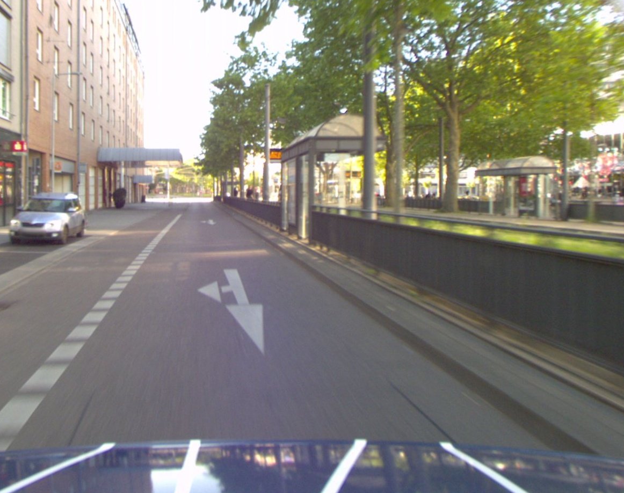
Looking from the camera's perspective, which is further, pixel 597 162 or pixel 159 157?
pixel 159 157

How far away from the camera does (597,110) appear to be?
23.7m

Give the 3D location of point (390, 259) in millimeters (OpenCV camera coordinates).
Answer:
(973, 148, 7272)

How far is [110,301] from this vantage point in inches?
288

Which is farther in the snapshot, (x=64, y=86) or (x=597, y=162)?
(x=64, y=86)

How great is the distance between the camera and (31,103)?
21.6 m

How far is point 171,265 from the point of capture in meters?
10.8

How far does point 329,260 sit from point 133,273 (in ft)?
13.1

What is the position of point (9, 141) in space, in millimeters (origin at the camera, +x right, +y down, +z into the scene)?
(-13458, -4591, 19069)

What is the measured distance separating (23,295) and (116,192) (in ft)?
129

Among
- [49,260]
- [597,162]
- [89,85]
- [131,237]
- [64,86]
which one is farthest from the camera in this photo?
[89,85]

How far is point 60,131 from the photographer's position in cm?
2723

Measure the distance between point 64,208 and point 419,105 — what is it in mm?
38109

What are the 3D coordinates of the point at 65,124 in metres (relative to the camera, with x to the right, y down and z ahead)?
(-15.83, -7.77, 28.24)

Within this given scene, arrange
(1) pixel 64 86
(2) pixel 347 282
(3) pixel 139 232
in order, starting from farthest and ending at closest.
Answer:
(1) pixel 64 86, (3) pixel 139 232, (2) pixel 347 282

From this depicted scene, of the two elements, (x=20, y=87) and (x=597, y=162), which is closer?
(x=20, y=87)

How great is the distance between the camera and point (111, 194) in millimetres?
43997

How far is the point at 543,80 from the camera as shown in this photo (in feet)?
96.5

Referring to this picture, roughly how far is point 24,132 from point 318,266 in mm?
18774

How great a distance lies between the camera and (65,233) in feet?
44.1

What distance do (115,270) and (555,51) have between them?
89.0 ft

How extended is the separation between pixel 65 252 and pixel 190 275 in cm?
535

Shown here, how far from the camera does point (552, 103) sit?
1017 inches
